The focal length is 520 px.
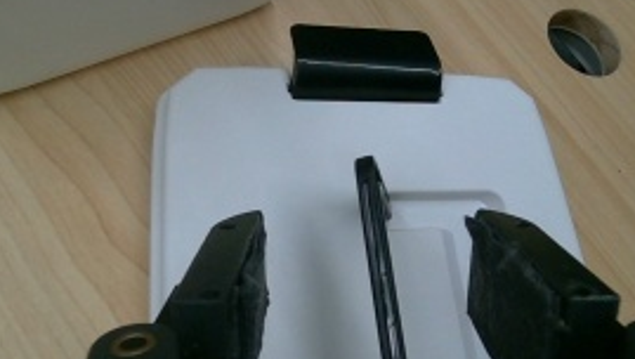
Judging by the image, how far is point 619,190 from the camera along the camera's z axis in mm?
273

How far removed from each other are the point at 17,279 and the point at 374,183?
0.142m

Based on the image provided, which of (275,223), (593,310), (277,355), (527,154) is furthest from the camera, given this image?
(527,154)

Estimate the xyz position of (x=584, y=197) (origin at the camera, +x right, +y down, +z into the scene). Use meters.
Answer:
(0.140, 0.009, 0.267)

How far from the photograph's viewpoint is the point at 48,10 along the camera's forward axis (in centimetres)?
19.8

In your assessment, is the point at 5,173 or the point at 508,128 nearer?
the point at 5,173

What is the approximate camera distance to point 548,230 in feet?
0.728

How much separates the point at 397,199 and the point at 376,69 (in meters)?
0.059

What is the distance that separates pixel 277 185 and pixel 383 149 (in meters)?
0.050

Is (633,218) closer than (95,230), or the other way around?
(95,230)

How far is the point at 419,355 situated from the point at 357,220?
57 mm

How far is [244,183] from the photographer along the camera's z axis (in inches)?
8.00

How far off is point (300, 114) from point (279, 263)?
2.62 inches

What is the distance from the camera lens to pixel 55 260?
202mm

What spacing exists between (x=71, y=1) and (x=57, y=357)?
0.135m

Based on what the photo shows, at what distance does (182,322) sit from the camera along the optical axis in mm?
72

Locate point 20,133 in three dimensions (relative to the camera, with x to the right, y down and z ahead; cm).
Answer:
(-12.7, -1.9, 22.1)

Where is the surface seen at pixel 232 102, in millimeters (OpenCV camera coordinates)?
(-35, -32, 218)

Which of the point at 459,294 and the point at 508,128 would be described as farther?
the point at 508,128

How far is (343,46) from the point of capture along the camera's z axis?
231mm

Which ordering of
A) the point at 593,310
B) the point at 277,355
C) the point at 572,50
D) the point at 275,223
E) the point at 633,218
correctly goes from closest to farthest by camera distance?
the point at 593,310
the point at 277,355
the point at 275,223
the point at 633,218
the point at 572,50

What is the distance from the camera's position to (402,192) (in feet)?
0.707

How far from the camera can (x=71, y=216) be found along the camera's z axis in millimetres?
211
